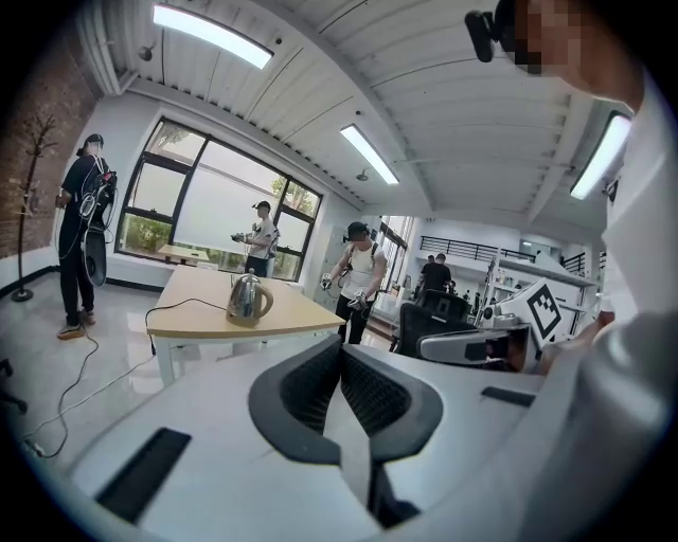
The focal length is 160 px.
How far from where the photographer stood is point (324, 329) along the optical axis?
90.0cm

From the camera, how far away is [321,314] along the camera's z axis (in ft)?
3.340

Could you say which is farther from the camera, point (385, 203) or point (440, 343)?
point (385, 203)

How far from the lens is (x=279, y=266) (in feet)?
10.974

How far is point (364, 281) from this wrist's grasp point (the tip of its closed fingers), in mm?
1549

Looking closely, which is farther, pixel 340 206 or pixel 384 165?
pixel 340 206

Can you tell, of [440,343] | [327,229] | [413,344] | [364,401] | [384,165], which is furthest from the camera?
[327,229]

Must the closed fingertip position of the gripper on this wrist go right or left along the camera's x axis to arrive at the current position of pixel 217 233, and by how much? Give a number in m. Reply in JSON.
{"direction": "left", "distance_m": 2.100}

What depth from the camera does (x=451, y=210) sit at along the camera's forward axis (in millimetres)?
2822

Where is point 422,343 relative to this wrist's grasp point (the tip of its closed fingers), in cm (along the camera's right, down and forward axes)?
(9.0, 3.6, 5.6)

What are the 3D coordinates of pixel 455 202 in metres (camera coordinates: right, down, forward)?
(2.303, -1.300, 2.642)

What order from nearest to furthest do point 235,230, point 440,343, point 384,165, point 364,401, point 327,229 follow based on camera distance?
point 364,401 → point 440,343 → point 384,165 → point 235,230 → point 327,229

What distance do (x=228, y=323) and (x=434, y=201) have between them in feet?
12.353

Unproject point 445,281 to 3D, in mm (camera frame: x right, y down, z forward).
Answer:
(1870, 232, 2505)

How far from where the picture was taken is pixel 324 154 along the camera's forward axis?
2441 mm

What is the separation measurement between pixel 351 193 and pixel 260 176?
2.149m

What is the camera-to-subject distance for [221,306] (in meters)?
0.688

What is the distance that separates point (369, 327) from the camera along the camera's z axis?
3251 mm

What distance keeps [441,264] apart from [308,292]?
8.677 ft

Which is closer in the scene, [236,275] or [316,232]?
[236,275]

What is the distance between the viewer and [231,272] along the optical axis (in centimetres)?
267.1

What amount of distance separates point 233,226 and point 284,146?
5.514 feet

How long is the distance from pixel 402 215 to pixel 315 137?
2.557m

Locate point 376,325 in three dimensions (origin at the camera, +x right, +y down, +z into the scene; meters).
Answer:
(0.811, 1.251, 3.294)

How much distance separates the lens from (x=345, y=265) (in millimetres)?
1778

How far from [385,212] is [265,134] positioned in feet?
10.053

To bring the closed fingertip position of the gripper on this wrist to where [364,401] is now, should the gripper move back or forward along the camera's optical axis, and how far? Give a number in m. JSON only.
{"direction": "back", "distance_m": 0.037}
